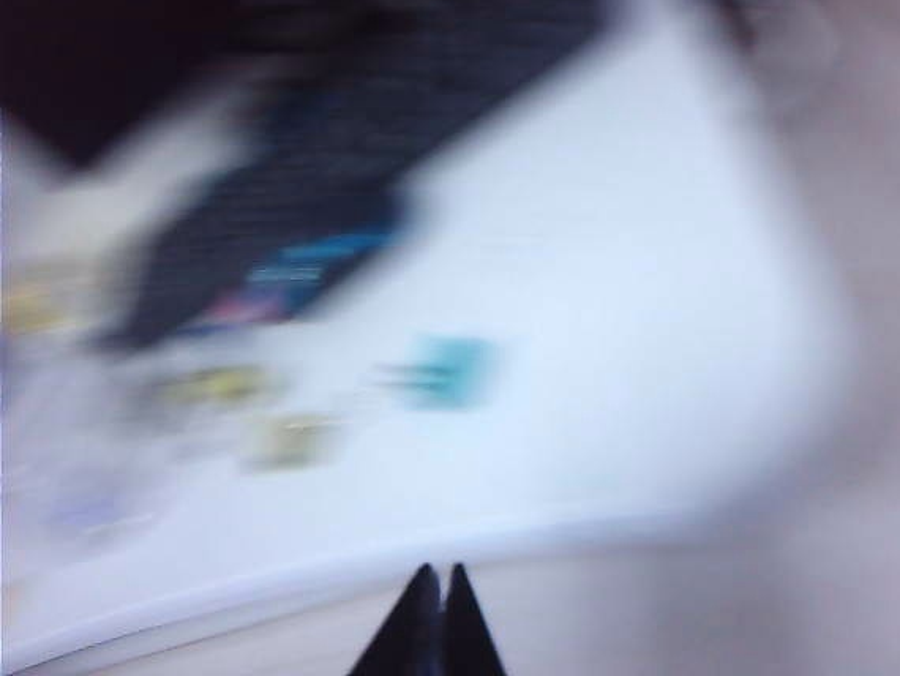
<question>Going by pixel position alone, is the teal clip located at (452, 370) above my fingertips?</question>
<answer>Yes</answer>
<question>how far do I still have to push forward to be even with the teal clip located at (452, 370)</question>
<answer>About 156 mm</answer>
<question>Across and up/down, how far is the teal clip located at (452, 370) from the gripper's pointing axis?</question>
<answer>Left by 18 mm / down by 86 mm</answer>
